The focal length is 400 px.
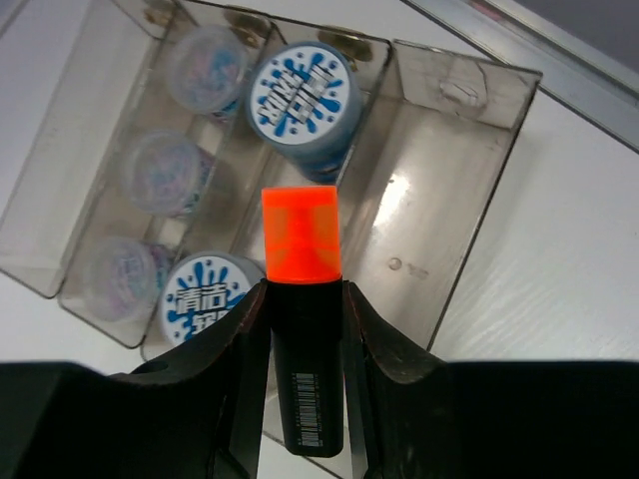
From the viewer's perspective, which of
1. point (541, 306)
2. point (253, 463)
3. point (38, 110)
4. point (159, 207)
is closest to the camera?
point (253, 463)

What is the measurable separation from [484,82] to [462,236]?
9.2cm

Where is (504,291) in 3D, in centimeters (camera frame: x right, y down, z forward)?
(11.4, 3.1, 24.3)

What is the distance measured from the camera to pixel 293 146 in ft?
0.714

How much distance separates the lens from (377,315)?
108 mm

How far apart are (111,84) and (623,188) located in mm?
386

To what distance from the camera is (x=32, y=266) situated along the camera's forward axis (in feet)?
1.052

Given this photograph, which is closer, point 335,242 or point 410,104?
point 335,242

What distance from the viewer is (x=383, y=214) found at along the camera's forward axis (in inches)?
10.64

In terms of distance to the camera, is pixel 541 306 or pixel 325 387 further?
pixel 541 306

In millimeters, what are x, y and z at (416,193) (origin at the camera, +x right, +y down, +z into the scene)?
(64, -33, 266)

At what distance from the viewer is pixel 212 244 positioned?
0.908ft

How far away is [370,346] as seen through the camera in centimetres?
8.7

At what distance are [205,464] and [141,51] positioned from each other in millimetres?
377

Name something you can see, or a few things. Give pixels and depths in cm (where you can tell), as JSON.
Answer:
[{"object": "orange-capped black marker", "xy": [303, 299], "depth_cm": 13.0}, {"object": "clear tray", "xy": [469, 170]}]

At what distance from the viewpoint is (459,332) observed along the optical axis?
0.247m

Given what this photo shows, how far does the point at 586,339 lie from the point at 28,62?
53.7 centimetres

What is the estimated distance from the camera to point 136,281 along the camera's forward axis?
0.257 meters
